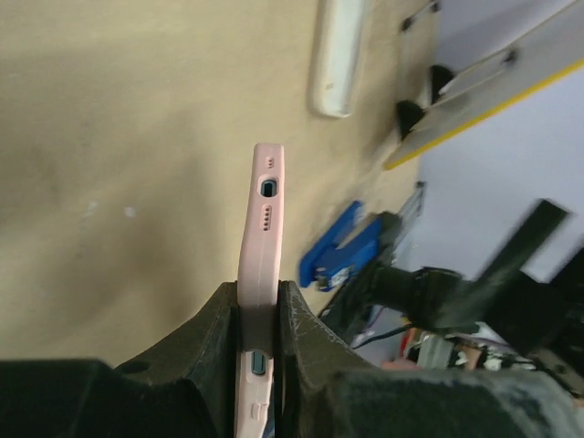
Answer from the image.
1. Tell me the distance between the camera and the spot at (544, 93).
24.6 inches
2. Is the separation between the spot at (175, 244) and the camera under 20 inches?
Yes
3. I need the actual distance from the spot at (181, 312) to the spot at (493, 417), not the on-screen one.
9.3 inches
